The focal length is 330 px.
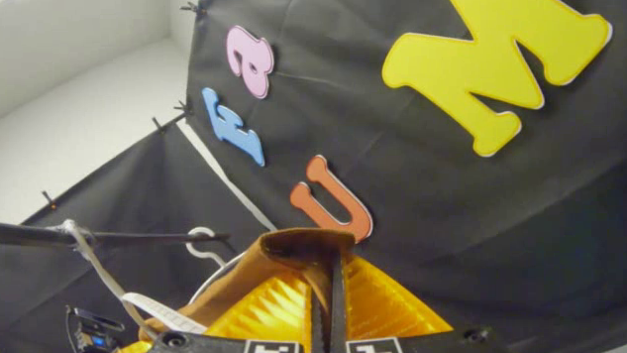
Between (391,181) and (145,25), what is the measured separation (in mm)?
2300

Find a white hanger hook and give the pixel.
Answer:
(201, 244)

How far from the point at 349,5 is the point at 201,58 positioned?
0.705 metres

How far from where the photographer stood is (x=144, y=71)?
2.066 m

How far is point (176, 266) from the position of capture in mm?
1264

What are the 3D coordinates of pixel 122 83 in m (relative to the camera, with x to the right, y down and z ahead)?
(-1.455, -0.721, 1.991)

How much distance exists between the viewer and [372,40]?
0.551 m

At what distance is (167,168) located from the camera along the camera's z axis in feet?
4.140

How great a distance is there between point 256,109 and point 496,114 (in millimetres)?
698

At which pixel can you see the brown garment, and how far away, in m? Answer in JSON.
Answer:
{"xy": [302, 252], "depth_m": 0.147}

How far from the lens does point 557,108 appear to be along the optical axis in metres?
0.381

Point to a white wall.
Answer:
(15, 98)

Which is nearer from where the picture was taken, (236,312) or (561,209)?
(236,312)

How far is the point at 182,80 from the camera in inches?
82.10

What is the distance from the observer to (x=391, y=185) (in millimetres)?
699

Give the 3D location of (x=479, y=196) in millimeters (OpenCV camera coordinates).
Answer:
(320, 56, 559)

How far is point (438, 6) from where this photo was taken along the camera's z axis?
1.397 feet

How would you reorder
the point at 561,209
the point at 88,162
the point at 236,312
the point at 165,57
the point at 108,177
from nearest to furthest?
the point at 236,312, the point at 561,209, the point at 108,177, the point at 88,162, the point at 165,57

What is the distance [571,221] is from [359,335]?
585 millimetres
